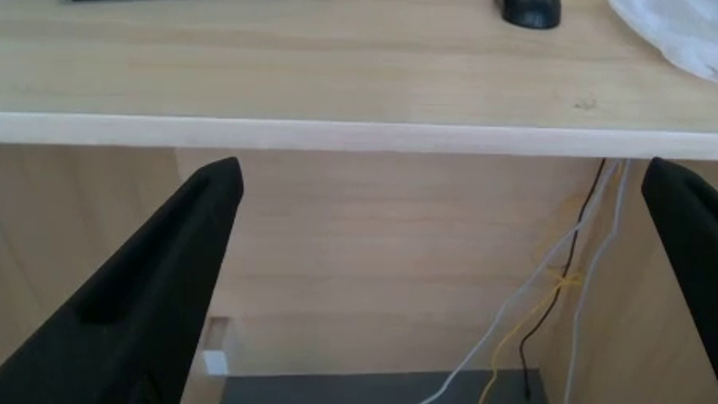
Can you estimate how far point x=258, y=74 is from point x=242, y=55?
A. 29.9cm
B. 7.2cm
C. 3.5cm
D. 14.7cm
C. 3.5cm

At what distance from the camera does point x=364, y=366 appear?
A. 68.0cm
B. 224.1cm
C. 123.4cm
C. 123.4cm

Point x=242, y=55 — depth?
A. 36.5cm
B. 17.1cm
A. 36.5cm

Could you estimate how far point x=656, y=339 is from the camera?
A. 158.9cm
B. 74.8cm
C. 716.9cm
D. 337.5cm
B. 74.8cm

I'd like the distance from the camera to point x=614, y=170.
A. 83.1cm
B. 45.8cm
A. 83.1cm

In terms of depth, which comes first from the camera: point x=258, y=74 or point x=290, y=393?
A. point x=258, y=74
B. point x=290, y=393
A. point x=258, y=74

